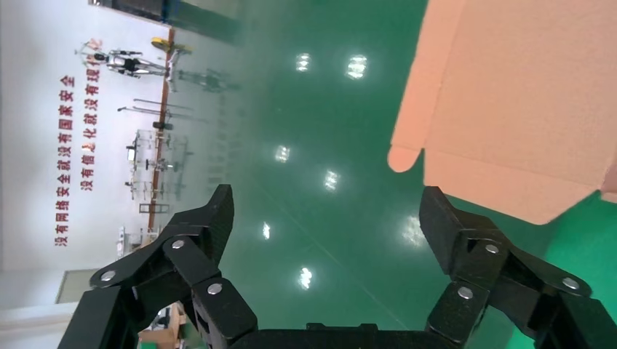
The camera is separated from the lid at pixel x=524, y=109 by 332 millimetres.
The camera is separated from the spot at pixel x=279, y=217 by 802 millimetres.
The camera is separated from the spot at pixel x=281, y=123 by 794 millimetres.
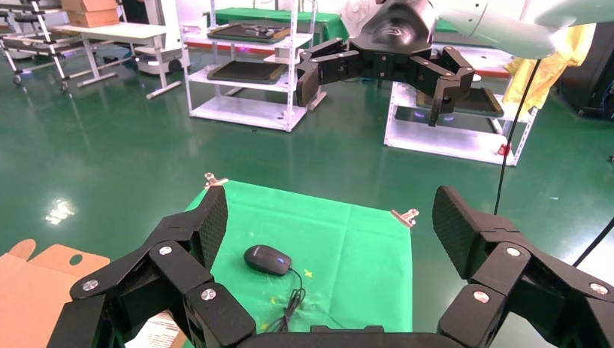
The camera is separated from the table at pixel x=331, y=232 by 783 millimetres.
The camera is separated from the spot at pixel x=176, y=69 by 3509 millimetres.
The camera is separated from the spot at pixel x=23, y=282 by 632 millimetres.
